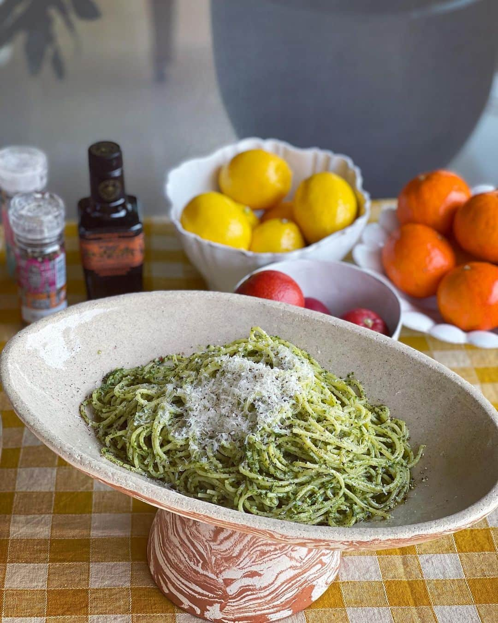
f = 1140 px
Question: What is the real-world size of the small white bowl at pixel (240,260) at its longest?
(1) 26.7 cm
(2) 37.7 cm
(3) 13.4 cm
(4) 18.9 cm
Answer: (4)

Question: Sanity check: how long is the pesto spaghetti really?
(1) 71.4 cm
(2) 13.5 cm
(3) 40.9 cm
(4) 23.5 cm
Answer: (4)

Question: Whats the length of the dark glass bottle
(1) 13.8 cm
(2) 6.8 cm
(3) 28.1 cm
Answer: (1)

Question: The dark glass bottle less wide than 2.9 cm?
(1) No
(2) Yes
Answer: (1)

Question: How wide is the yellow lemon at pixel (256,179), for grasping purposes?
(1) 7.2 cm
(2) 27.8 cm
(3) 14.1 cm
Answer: (1)

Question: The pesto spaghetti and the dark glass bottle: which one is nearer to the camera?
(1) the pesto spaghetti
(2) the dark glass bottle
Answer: (1)

